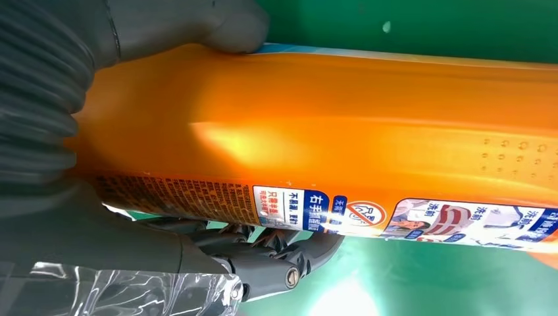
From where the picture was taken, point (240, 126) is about 0.100 meters away.
